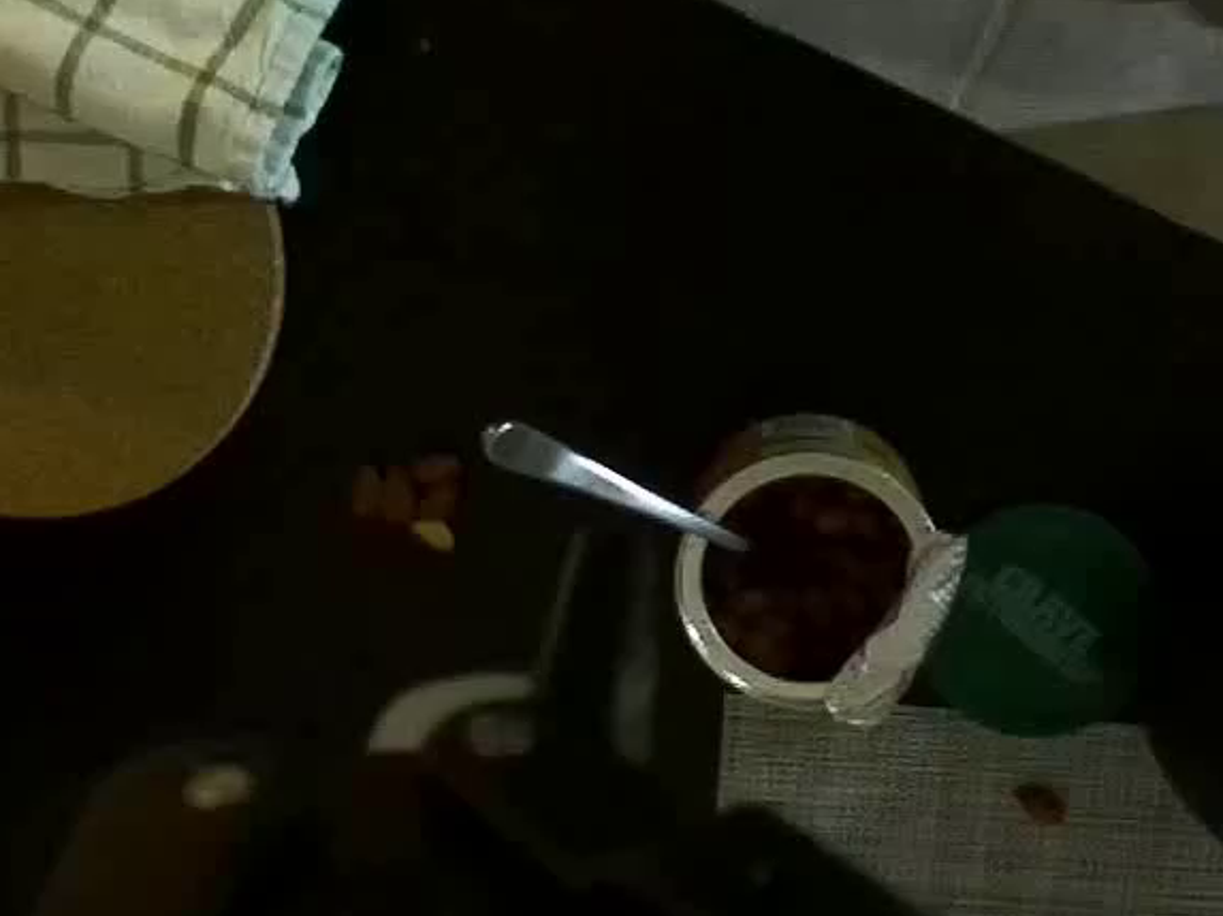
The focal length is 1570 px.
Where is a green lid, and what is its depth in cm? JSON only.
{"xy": [1031, 662], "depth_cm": 56.6}
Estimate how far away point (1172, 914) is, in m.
0.593
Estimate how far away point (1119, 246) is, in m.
0.538
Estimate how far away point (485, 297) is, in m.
0.541
